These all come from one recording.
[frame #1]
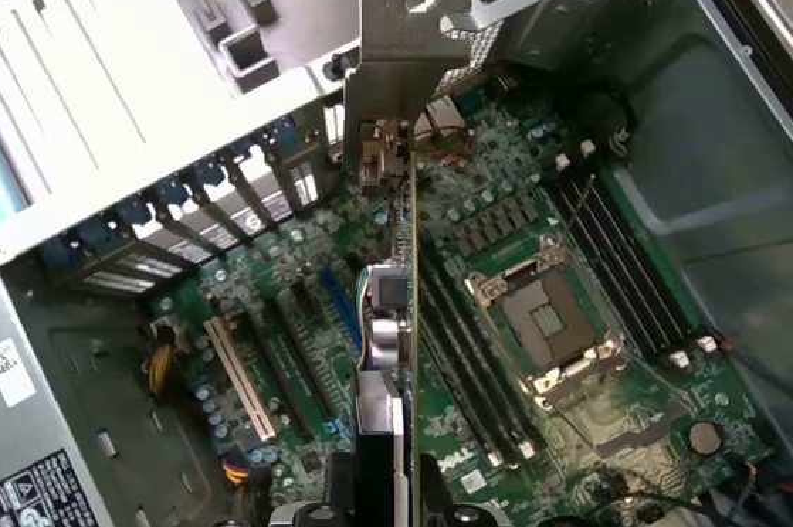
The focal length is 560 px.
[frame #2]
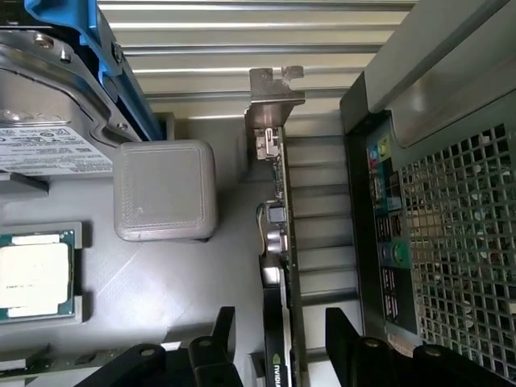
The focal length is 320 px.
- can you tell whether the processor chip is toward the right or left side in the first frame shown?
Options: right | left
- right
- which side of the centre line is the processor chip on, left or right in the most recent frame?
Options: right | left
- left
